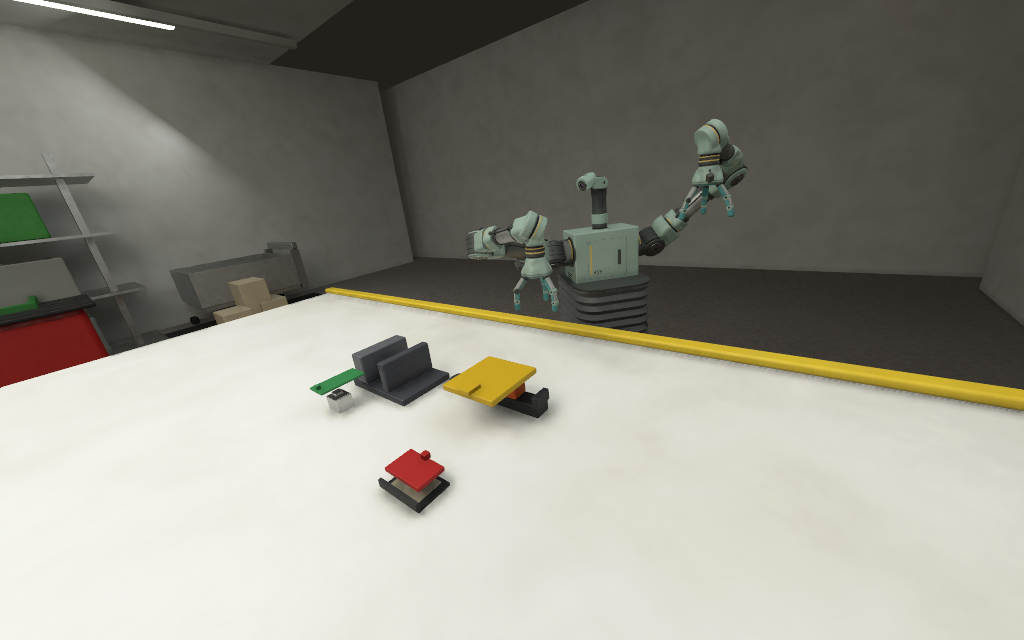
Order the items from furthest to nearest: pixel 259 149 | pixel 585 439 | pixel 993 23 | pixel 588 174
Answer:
pixel 259 149 → pixel 993 23 → pixel 588 174 → pixel 585 439

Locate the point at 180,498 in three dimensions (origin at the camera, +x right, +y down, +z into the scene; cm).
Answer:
(-70.4, 37.9, 77.4)

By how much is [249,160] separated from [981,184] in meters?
8.989

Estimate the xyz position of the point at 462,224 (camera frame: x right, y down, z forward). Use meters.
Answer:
(-1.050, -2.026, 7.730)

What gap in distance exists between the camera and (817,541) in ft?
1.775

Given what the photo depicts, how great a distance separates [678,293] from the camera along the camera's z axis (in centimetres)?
420.5

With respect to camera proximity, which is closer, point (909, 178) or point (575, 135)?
point (909, 178)

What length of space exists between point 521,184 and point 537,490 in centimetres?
645.3

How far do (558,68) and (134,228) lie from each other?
20.678ft

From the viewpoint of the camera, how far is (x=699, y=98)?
4552 millimetres

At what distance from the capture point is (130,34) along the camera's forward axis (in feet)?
14.450

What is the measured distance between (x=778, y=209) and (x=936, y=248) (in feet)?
4.786

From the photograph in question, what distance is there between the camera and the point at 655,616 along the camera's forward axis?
473mm

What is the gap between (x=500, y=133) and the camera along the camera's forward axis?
6438 millimetres

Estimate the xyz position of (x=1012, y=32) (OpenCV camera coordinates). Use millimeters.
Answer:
(4257, -2445, 3099)

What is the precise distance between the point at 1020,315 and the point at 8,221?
880.3cm

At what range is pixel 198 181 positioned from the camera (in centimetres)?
530.6

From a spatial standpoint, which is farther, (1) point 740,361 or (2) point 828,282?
(2) point 828,282

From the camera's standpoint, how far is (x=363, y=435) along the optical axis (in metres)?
0.914

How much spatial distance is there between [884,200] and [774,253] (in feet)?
3.500

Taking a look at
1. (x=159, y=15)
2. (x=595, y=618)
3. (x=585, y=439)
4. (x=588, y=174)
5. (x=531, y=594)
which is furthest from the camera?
(x=159, y=15)

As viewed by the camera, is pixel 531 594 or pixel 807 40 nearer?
pixel 531 594

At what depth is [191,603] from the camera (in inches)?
21.91
